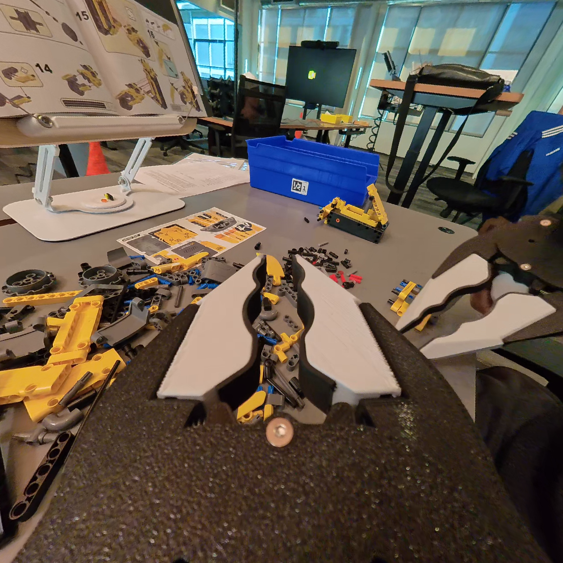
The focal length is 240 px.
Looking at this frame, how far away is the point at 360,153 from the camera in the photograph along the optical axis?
2.064 feet

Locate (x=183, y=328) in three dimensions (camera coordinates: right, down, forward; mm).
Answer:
(-35, 17, 83)

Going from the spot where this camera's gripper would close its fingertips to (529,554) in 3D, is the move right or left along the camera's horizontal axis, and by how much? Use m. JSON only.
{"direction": "right", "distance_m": 0.042}

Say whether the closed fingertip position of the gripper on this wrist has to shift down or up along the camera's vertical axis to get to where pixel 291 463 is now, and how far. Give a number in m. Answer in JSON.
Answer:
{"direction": "down", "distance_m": 0.051}

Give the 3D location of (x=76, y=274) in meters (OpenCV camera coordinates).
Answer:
(-0.236, -0.009, 0.272)

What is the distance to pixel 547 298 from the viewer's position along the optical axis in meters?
0.17

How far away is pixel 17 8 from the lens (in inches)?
8.72

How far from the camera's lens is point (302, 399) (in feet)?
0.62

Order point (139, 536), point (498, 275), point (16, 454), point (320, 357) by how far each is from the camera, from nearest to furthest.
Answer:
point (139, 536), point (320, 357), point (16, 454), point (498, 275)

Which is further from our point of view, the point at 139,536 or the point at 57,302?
the point at 57,302

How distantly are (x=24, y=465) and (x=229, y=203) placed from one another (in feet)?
1.49

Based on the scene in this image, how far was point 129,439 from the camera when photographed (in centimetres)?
5.4

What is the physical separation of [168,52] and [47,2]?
0.520 ft

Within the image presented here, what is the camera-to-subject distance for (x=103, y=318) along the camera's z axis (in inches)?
8.78

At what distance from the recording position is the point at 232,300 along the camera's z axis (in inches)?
3.81

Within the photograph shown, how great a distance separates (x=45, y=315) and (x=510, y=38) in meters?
7.46

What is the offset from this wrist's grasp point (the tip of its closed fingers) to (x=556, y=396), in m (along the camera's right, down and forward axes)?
(0.441, 0.198, 0.226)

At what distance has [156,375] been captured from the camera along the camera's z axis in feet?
0.22

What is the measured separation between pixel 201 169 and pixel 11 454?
0.68 metres

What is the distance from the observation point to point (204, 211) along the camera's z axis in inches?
17.76

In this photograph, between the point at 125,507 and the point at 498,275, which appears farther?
the point at 498,275

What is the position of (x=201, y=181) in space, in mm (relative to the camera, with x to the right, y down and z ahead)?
(-199, -249, 585)

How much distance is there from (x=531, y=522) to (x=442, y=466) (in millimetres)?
271

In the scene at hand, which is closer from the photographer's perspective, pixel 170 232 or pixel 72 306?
pixel 72 306

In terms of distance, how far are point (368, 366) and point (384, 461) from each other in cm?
2.6

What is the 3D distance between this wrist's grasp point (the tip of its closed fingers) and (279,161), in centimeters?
45.8

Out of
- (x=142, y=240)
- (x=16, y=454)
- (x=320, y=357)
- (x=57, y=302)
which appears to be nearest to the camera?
(x=320, y=357)
